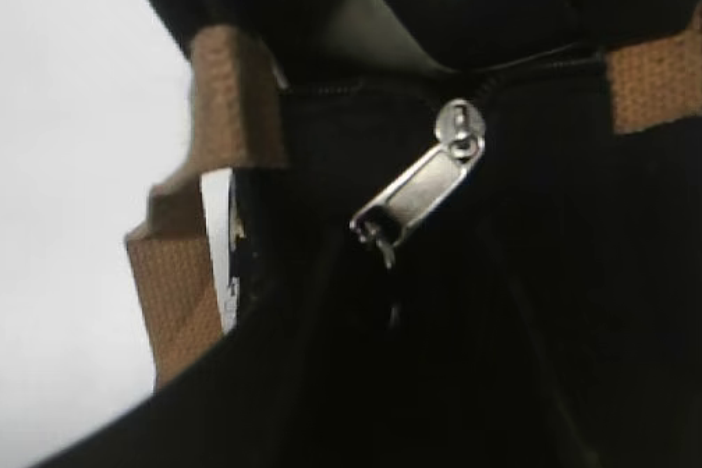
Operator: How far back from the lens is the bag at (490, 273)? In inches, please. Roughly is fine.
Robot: 4 inches
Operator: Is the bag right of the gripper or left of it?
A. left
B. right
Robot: B
